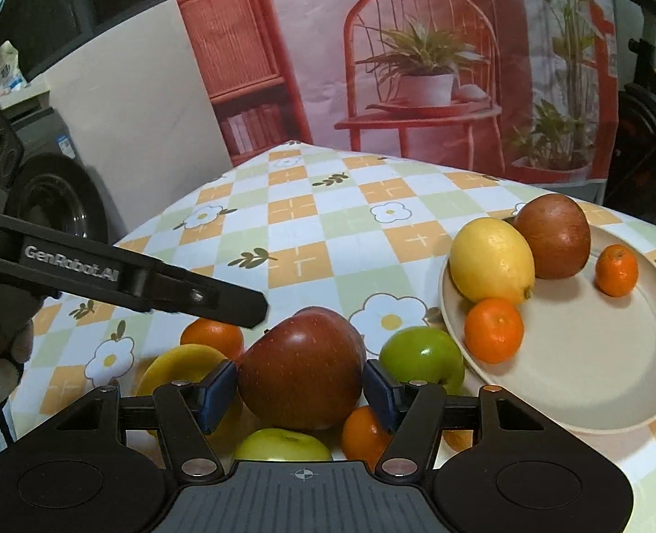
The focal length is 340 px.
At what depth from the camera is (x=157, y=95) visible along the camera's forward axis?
0.93 metres

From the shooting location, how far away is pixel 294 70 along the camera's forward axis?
696mm

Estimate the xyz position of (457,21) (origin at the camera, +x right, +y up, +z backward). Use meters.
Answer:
(0.330, 0.604, -0.630)

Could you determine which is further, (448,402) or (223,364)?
(223,364)

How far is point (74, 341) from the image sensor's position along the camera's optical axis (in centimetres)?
26.6

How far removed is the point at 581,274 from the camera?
0.699 ft

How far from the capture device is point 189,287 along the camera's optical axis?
131 millimetres

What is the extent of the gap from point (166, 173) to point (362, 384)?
1194 mm

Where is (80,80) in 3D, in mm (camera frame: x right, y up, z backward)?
(-852, 685, -833)

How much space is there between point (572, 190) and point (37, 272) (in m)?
1.27

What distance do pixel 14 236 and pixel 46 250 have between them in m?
0.01

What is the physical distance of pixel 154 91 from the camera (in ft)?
3.03

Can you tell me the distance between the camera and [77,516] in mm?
31

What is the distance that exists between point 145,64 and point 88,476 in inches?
48.11

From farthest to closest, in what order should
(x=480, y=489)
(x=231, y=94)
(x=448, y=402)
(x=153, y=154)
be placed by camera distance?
(x=153, y=154) > (x=231, y=94) > (x=448, y=402) > (x=480, y=489)

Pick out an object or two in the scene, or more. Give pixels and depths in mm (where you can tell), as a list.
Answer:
- beige plate (590, 380)
- mandarin (364, 432): 132 mm
- printed backdrop (407, 60): 698 mm
- red apple (304, 373): 132 mm
- green apple (423, 354): 151 mm
- lemon (492, 261): 186 mm

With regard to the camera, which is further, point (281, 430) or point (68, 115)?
point (68, 115)

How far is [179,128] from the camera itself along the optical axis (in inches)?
39.75
